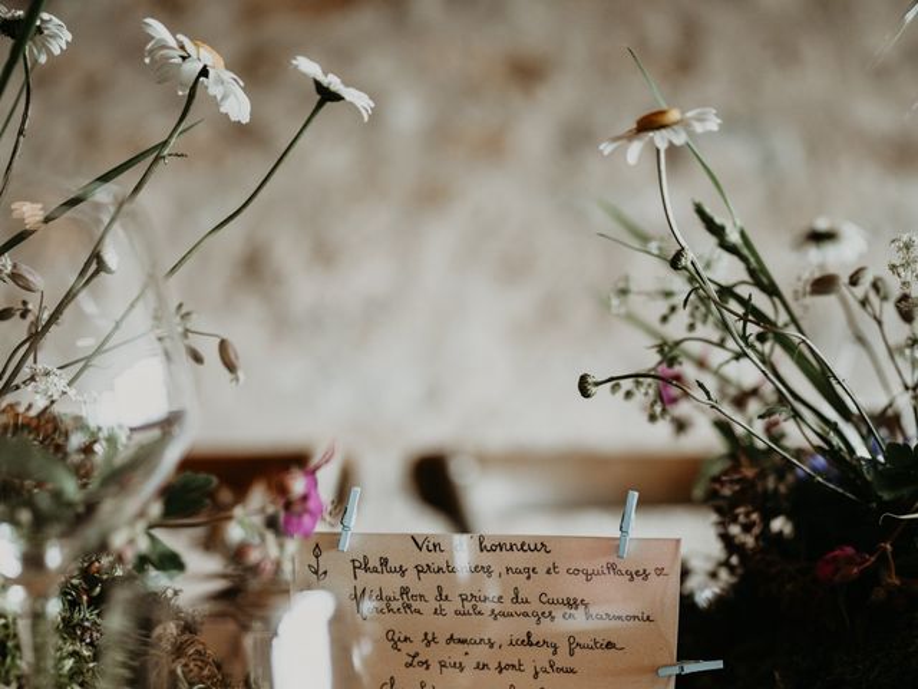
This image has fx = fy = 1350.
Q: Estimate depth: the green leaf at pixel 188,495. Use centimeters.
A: It's roughly 52.2 centimeters from the lens.
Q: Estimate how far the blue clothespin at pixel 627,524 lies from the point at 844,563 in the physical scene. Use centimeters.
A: I get 8.3 centimeters.
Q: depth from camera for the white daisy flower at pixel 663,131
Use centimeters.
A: The camera is 50.4 centimeters from the white daisy flower at pixel 663,131.
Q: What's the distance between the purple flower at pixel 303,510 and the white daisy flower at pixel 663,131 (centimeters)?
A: The distance is about 20.2 centimeters.
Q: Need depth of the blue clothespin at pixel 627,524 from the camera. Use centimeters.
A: Roughly 51.2 centimeters from the viewpoint.
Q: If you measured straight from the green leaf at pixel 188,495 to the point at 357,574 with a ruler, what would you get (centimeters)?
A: 7.3 centimeters or so.
